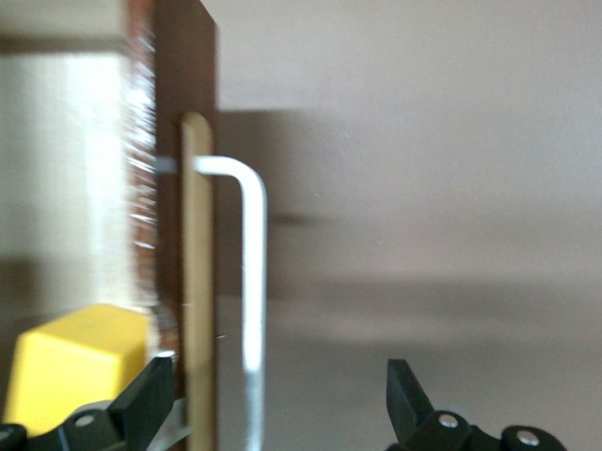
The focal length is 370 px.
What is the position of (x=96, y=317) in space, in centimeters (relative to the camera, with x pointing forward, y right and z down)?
(19.9, -11.4, 4.8)

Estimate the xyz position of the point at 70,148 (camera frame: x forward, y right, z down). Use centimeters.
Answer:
(22.7, -14.7, -5.1)

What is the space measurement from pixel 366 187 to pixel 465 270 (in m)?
0.108

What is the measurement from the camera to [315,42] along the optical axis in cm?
29.9

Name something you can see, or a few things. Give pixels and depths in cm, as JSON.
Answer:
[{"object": "yellow block", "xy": [80, 366], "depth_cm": 16.6}]

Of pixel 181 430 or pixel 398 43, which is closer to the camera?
pixel 181 430

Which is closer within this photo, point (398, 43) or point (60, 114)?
point (60, 114)

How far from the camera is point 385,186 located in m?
0.305

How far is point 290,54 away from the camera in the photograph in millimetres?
303

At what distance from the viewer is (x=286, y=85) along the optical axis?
12.04 inches

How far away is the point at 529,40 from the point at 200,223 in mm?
287

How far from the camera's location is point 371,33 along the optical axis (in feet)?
0.963

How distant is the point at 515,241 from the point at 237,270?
237mm

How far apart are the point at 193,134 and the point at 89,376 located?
4.72 inches

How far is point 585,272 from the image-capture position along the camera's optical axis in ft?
0.958

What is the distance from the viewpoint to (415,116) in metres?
0.296

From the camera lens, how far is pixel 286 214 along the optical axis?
31.8 centimetres

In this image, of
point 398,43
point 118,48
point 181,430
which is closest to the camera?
point 181,430
